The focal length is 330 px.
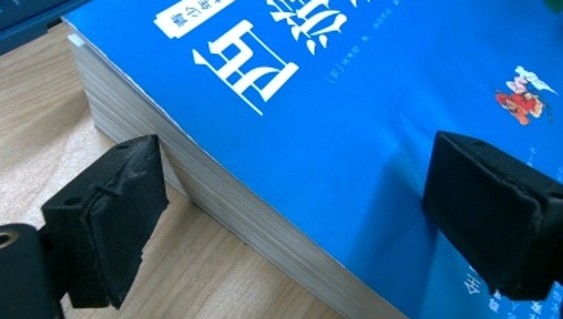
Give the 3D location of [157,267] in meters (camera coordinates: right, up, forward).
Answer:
(-0.040, -0.035, 0.105)

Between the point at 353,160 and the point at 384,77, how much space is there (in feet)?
0.125

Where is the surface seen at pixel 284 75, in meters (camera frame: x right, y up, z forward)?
(0.001, 0.025, 0.102)

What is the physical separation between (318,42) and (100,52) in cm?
6.7

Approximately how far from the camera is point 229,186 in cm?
9.0

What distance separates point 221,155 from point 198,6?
0.049m

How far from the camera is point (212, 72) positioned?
0.092m

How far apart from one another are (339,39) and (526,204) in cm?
7.9

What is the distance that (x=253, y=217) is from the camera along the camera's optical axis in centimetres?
9.5

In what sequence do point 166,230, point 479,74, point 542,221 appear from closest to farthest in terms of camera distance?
point 542,221 < point 166,230 < point 479,74

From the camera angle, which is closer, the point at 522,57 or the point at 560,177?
the point at 560,177

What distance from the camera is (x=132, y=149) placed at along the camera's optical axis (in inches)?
3.14

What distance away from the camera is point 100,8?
8.7cm

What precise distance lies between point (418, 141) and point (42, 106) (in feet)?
0.428

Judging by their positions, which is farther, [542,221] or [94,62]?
[94,62]

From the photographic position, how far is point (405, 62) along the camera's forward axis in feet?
0.409

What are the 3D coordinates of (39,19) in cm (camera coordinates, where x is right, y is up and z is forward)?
(-9.1, 5.3, 12.3)

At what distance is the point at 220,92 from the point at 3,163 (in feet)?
0.254

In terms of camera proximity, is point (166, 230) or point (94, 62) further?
point (166, 230)

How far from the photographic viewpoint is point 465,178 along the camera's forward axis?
0.262 ft

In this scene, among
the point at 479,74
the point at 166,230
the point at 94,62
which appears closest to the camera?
the point at 94,62

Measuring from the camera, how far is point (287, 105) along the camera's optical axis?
0.098 m

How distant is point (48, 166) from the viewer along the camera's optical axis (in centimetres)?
10.8
